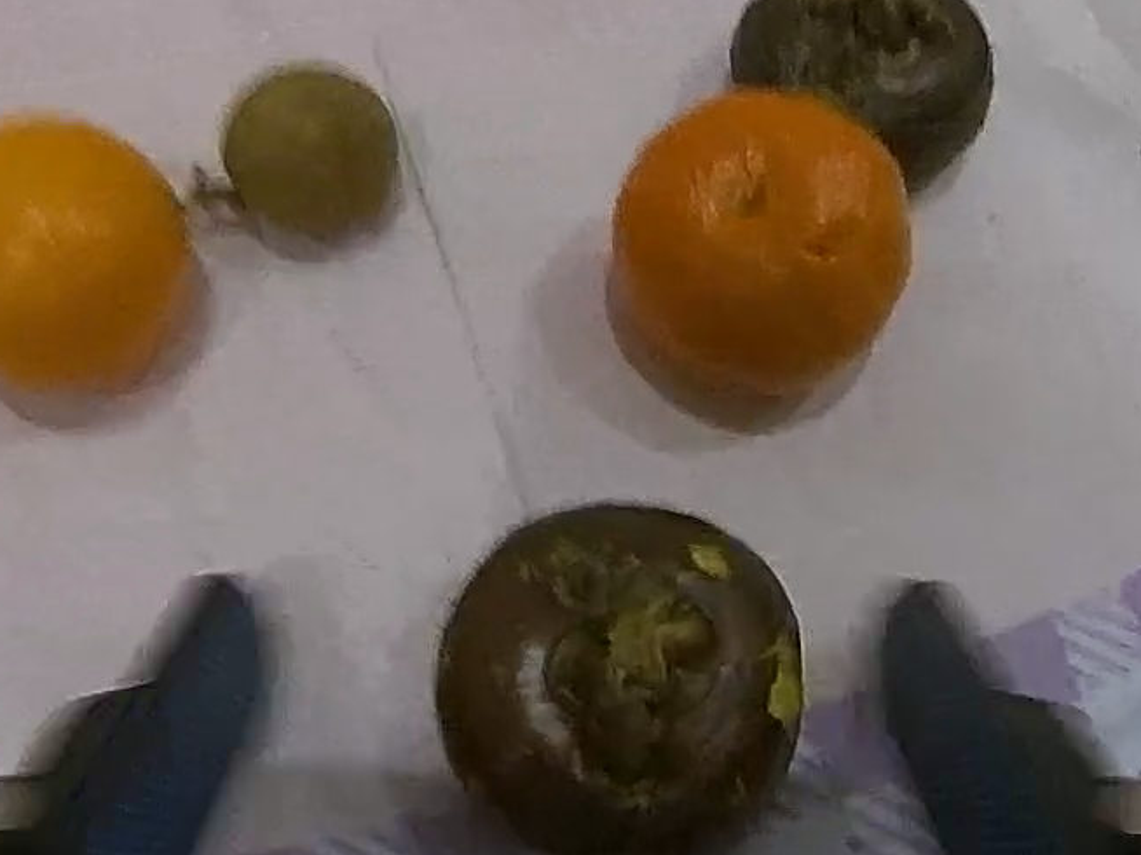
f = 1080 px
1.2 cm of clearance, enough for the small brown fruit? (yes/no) No
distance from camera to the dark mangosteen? About 10.1 cm
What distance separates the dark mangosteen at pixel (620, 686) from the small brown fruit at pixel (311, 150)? About 8.1 cm
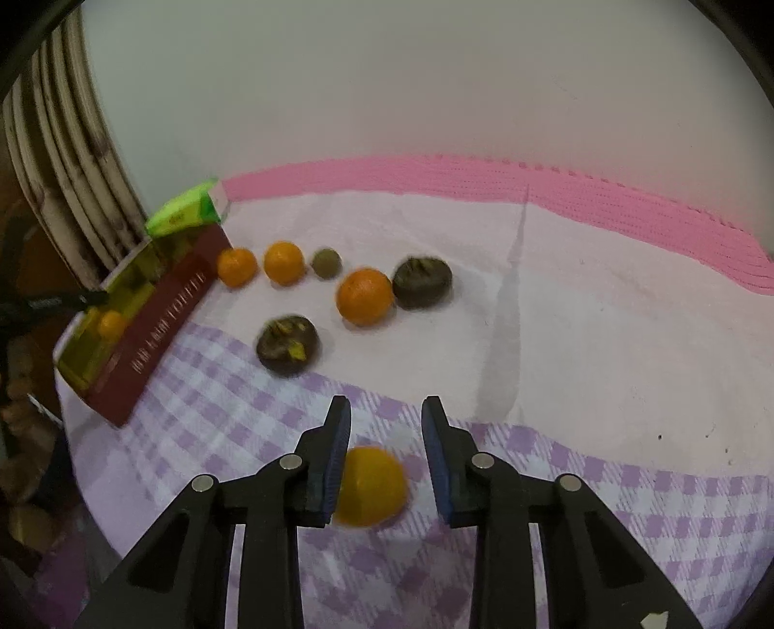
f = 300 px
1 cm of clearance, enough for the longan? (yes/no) No
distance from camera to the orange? About 9.8 cm
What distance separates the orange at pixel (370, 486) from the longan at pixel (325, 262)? About 18.1 cm
